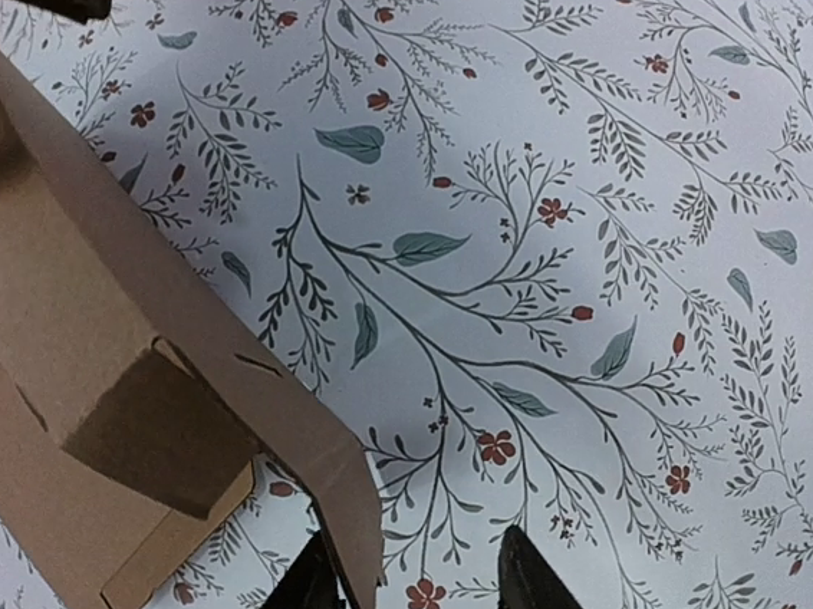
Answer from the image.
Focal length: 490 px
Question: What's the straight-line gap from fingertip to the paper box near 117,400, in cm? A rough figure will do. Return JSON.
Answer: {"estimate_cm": 7}

